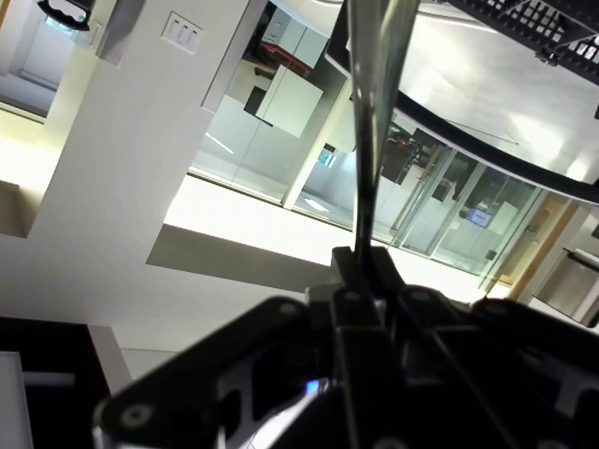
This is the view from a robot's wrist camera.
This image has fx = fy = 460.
Q: I'd like the distance from the camera to the spot at column 153, row 139. In metres, please. Format: JSON
A: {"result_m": 2.02}
Q: is the spot at column 286, row 161 nearer to camera compared to the spot at column 2, row 247
Format: JSON
A: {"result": false}
Q: The spot at column 153, row 139 from the spot at column 2, row 247, distance? In metres, please. Format: JSON
A: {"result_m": 0.77}
Q: How far does the spot at column 102, row 258 lie from the point of view of this shot? In metres, please. Format: JSON
A: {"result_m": 2.12}
Q: What's the range from the camera to the spot at column 269, row 252? In metres, please. Format: JSON
A: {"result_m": 3.51}
Q: I'd like to know the distance between the spot at column 112, row 301 and the spot at column 286, row 161. In metres, please. Format: JSON
A: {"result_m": 2.66}
Q: Which is further off, the spot at column 430, row 201 or the spot at column 112, row 301? Format: JSON
A: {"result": "spot at column 430, row 201"}
Q: Kindly provide the distance between the spot at column 102, row 258 and the spot at column 269, row 252. In metres, please. Format: JSON
A: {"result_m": 1.55}
